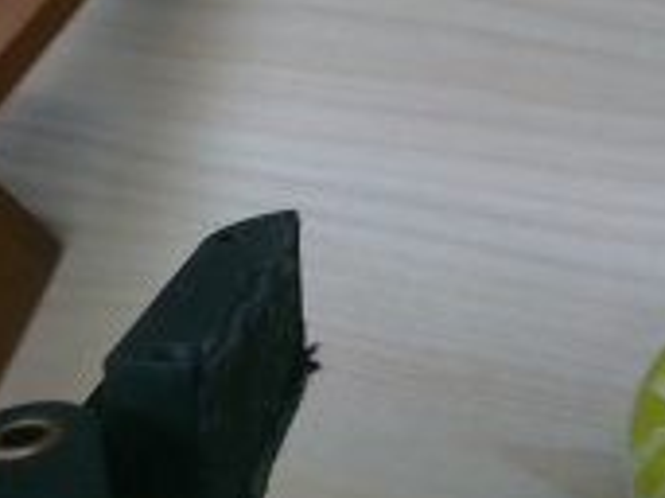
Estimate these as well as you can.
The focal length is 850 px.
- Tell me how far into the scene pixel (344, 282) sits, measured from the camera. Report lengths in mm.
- Roughly 188 mm.
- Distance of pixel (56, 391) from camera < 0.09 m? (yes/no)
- No
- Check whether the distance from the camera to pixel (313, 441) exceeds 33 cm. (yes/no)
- No
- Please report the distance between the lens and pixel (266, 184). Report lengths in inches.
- Roughly 8.0 in.
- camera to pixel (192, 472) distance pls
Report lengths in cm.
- 7.2 cm or so.
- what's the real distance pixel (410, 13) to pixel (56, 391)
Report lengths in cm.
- approx 12.3 cm
